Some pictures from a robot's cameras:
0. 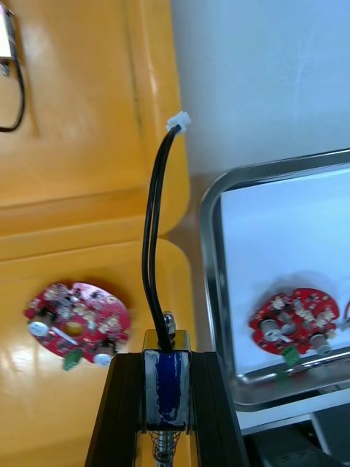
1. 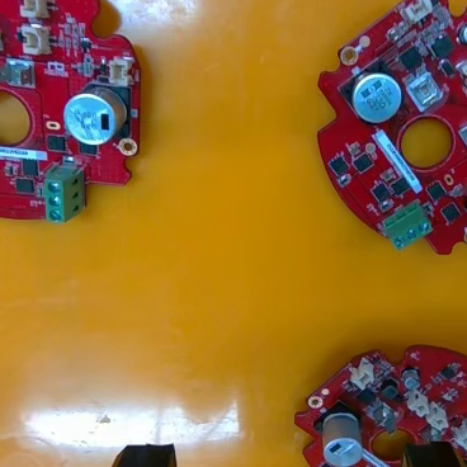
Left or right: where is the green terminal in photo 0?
Left
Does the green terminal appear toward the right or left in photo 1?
Left
